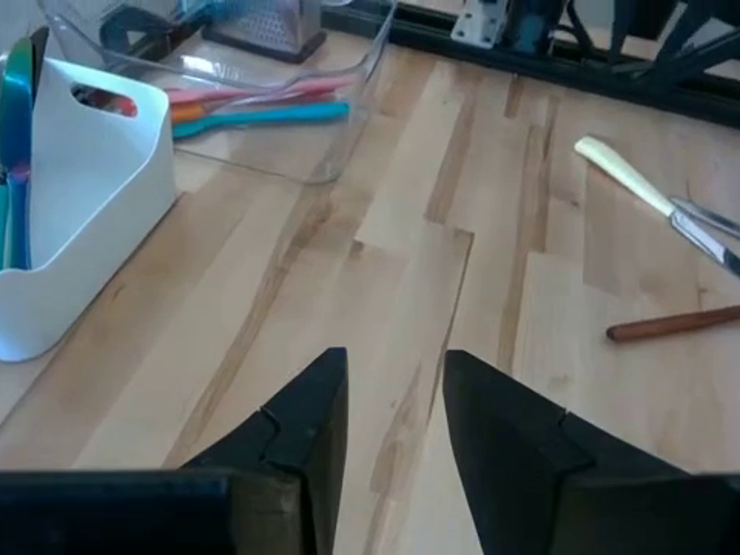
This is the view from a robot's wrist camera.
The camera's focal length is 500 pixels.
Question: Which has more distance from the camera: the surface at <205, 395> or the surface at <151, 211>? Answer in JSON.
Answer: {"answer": "surface at <151, 211>"}

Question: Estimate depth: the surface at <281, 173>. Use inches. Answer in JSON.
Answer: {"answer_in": 16.7}

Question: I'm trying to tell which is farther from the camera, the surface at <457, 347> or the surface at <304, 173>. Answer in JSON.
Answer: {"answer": "surface at <304, 173>"}

